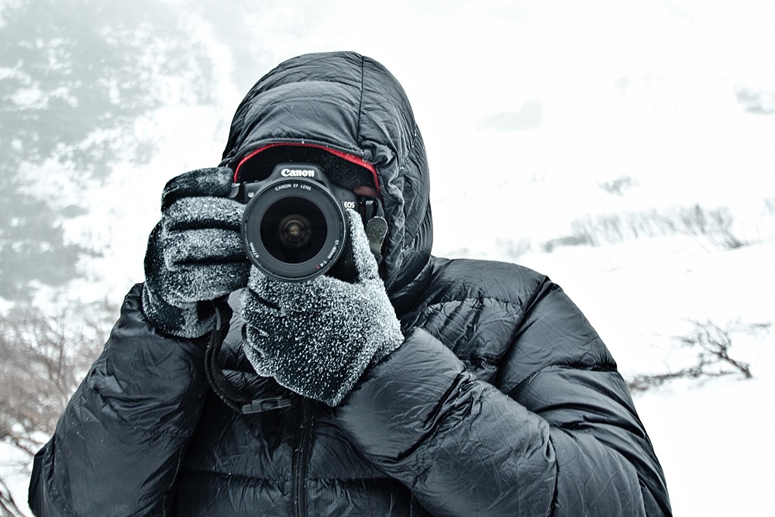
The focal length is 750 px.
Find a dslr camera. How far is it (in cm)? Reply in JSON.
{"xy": [301, 222], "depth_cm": 67.1}
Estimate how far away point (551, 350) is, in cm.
77.7
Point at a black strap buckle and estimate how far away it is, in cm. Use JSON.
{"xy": [266, 404], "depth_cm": 68.7}
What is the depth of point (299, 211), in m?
0.669
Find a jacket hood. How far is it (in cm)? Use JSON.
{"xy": [351, 131], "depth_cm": 76.4}
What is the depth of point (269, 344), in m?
0.658
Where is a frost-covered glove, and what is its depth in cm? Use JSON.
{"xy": [321, 325], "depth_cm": 65.9}
